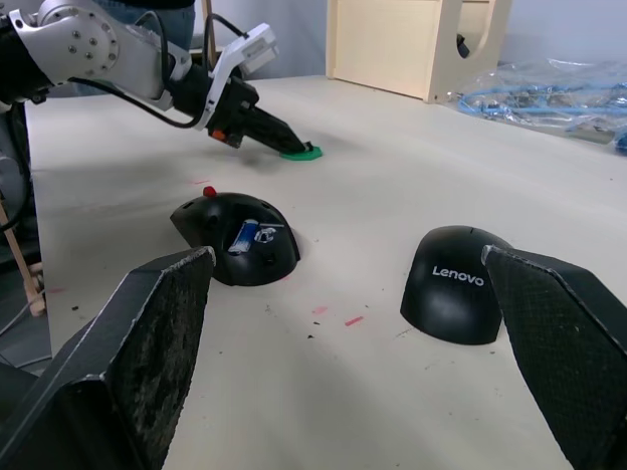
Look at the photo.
> Determine the distance from the blue-and-silver battery @ (x=245, y=235) to the surface at (x=131, y=211). (in millimetres)
127 millimetres
> Which of the surface at (x=220, y=106) or the surface at (x=262, y=230) is the shorter distance from the camera?
the surface at (x=262, y=230)
> Please tell me the depth of the blue-and-silver battery @ (x=245, y=235) as seen from the camera. (in millimetres)
244 millimetres
> Tell me the distance between the surface at (x=220, y=106) and the surface at (x=20, y=14). (in millimetres)
158 millimetres
> For this image, determine the depth of the surface at (x=317, y=262). (in millimetres)
256 millimetres
> what depth is the surface at (x=20, y=14) at
(in millimetres)
288 millimetres
> Compute the depth of the surface at (x=254, y=287) in camera coordinates. (in millimetres)
232 millimetres
> Tell me if the surface at (x=131, y=211) is farther away than the surface at (x=305, y=396).
yes
